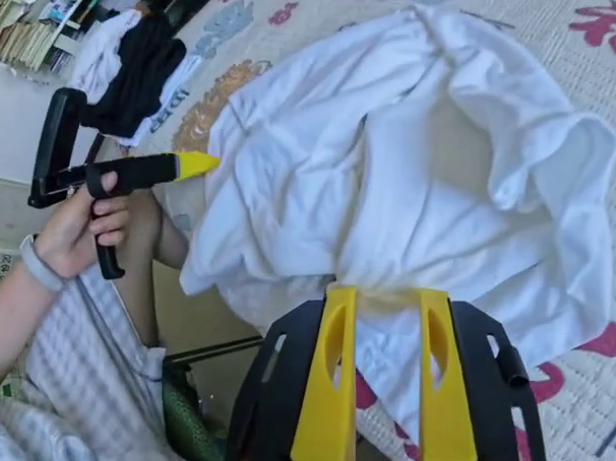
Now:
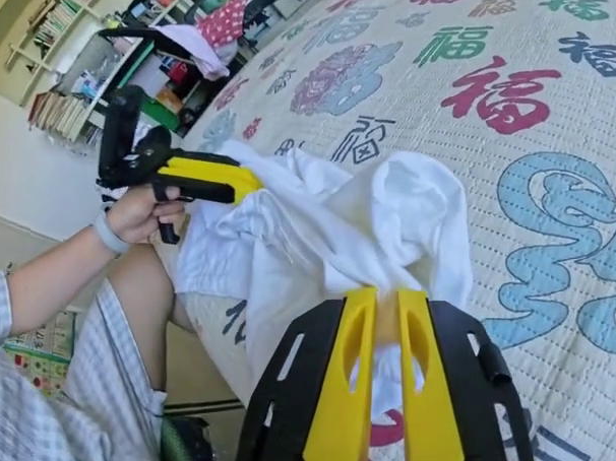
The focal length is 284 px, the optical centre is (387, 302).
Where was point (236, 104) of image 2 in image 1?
out of view
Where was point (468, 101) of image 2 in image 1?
[598, 33]
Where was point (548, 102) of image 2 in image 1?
out of view
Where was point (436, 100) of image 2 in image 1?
[561, 20]
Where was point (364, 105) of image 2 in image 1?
[463, 1]
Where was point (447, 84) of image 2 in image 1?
[568, 9]
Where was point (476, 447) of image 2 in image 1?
on the gripper
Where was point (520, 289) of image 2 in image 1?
out of view
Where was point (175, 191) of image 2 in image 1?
moved
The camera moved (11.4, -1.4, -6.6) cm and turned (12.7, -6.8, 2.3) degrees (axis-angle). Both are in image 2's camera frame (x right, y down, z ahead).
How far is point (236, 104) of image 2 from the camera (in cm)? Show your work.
Match in image 1: out of view, so can't triangulate
Estimated depth ≈ 47.2 cm
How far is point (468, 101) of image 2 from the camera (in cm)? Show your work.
Match in image 1: (598, 33)
Lens distortion: too large to triangulate
Estimated depth ≈ 22.8 cm
